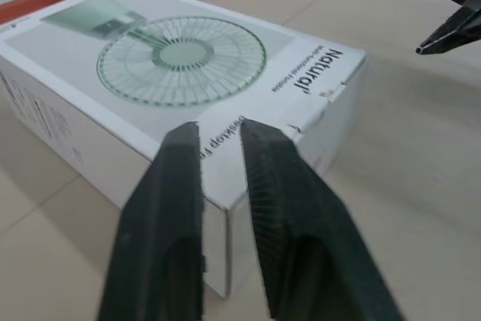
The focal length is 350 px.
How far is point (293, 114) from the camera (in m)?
0.184
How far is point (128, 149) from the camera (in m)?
0.172
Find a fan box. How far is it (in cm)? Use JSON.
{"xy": [123, 62], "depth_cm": 22.2}
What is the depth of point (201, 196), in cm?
6.8
